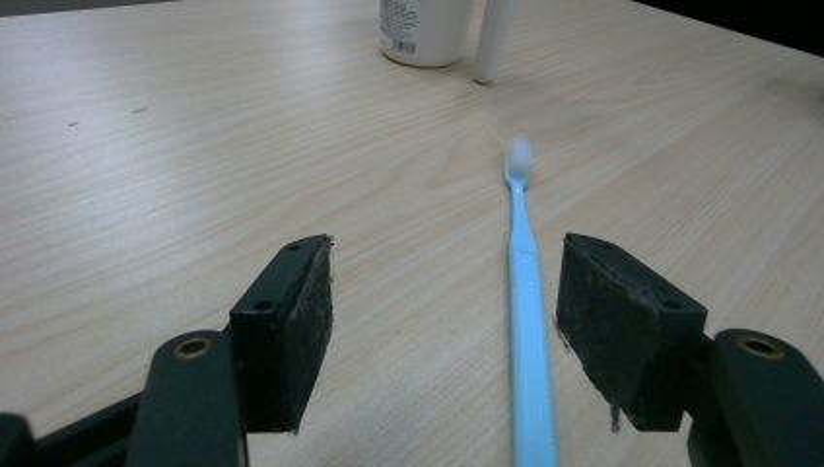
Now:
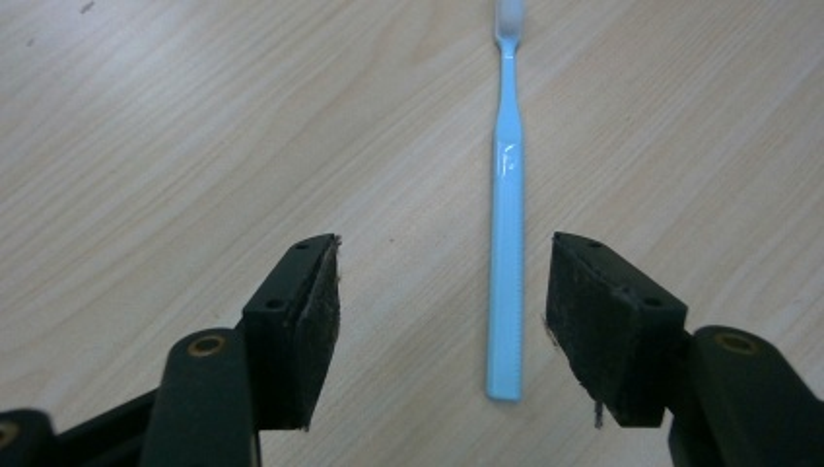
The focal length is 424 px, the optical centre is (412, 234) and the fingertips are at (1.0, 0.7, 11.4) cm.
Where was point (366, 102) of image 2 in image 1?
[383, 208]
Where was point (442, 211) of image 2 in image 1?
[455, 310]
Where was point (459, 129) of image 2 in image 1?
[474, 241]
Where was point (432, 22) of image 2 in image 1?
[449, 161]
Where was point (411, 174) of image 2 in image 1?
[423, 272]
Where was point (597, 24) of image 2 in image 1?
[593, 184]
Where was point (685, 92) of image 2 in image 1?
[680, 241]
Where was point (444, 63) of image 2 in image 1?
[458, 190]
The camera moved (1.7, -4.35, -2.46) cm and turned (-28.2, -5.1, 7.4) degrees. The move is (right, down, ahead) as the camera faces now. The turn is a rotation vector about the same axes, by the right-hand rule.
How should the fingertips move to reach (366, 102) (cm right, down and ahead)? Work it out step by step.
Match in image 1: (383, 208)
Lens distortion: small
Corrected for the turn = (383, 208) rotated by (28.2, 5.1, -7.4) degrees = (401, -25)
Parallax in y = -25 − 102 = -127 px
Pixels from centre = -25 − 234 = -259 px
Depth = (focal length × move down − pixels from centre × move ahead) / parallax = (424 × (-4.35) − (-259) × (-2.46)) / (-127) = (-1844.4 − 637.14) / (-127) = -2481.54 / (-127) = 19.5 cm
Right of the camera = (x − centre x) × depth / focal length = (366 − 412) × 19.5 / 424 = -2.1 cm
Down from the camera = (y − centre y) × depth / focal length = (102 − 234) × 19.5 / 424 = -6.1 cm
Offset = (right, down, depth) − fingertips = (-2.1, -6.1, 19.5) − (1.0, 0.7, 11.4) = (-3.1, -6.8, 8.1) cm
Would closing now pinch that exact spot? no
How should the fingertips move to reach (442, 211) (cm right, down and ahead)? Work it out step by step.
Match in image 1: (455, 310)
Lens distortion: small
Corrected for the turn = (455, 310) rotated by (28.2, 5.1, -7.4) degrees = (492, 87)
Parallax in y = 87 − 211 = -124 px
Pixels from centre = 87 − 234 = -147 px
Depth = (focal length × move down − pixels from centre × move ahead) / parallax = (424 × (-4.35) − (-147) × (-2.46)) / (-124) = (-1844.4 − 361.62) / (-124) = -2206.02 / (-124) = 17.8 cm
Right of the camera = (x − centre x) × depth / focal length = (442 − 412) × 17.8 / 424 = 1.3 cm
Down from the camera = (y − centre y) × depth / focal length = (211 − 234) × 17.8 / 424 = -1.0 cm
Offset = (right, down, depth) − fingertips = (1.3, -1.0, 17.8) − (1.0, 0.7, 11.4) = (0.3, -1.7, 6.4) cm
Would closing now pinch that exact spot? no
